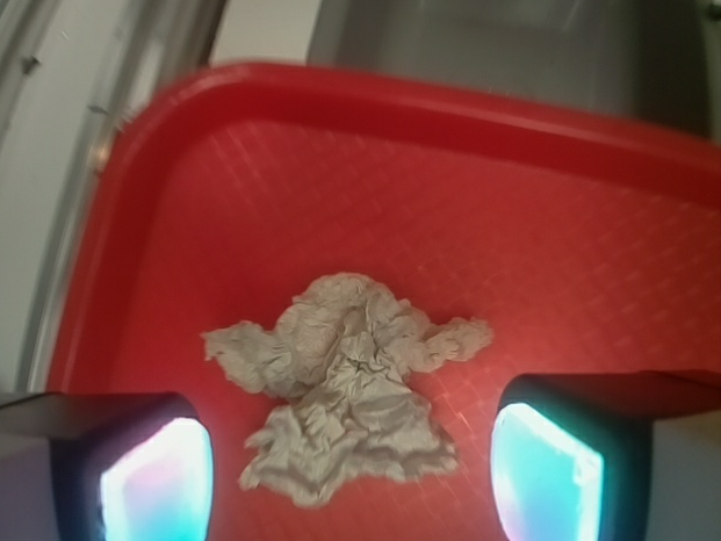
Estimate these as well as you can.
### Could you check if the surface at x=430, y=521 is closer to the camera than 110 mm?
no

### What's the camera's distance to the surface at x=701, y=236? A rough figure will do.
150 mm

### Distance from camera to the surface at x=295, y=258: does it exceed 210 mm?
no

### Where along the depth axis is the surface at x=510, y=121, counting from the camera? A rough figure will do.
146 mm

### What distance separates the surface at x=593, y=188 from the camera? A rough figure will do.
154 mm

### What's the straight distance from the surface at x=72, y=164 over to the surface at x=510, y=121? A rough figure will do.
189 mm

